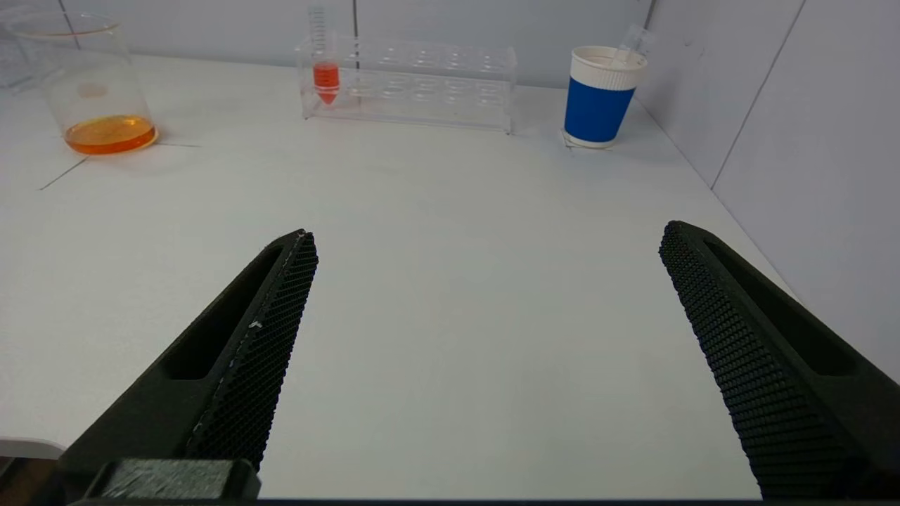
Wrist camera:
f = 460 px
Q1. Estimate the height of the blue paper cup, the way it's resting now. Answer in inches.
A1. 3.5 in

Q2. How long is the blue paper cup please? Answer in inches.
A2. 4.3 in

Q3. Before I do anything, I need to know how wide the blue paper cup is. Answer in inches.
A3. 2.5 in

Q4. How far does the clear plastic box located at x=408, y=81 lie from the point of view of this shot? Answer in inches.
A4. 23.9 in

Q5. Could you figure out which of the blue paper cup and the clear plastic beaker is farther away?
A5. the blue paper cup

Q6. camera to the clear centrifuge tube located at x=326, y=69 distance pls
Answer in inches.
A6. 19.6 in

